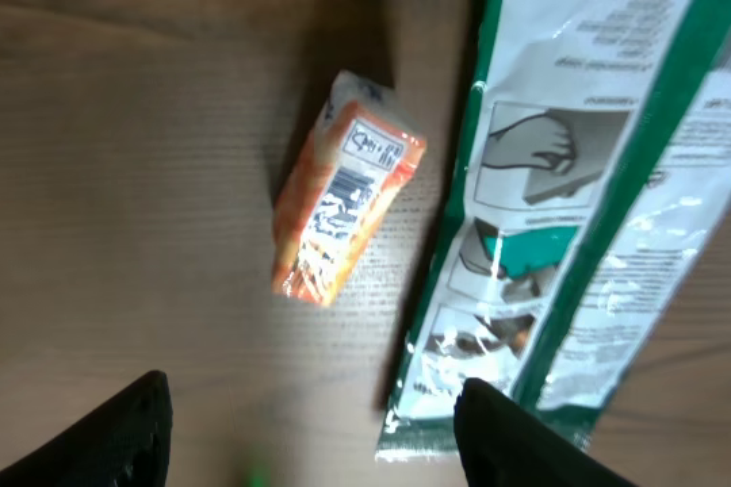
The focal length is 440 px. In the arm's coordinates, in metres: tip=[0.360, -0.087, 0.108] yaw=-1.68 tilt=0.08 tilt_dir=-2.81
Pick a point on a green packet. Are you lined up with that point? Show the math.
Green packet: at (601, 164)
Going straight down, the gripper lands at: (309, 248)
Offset right in the picture ~ 0.111 m
Offset up in the picture ~ 0.021 m
Picture right, in the arm's axes = (cos(yaw), sin(yaw)) = (cos(-1.68), sin(-1.68)) = (-0.109, -0.994)
Picture up, in the arm's axes = (-sin(yaw), cos(yaw)) = (0.994, -0.109)
Move = offset right * picture right + offset up * picture up = 0.111 * (-0.109, -0.994) + 0.021 * (0.994, -0.109) = (0.009, -0.113) m
Target = tip + move = (0.360, -0.087) + (0.009, -0.113) = (0.369, -0.200) m
Length of the move = sqrt(0.009**2 + (-0.113)**2) = 0.113 m
Lined up (within 0.02 m)? 0.113 >= 0.02, so no
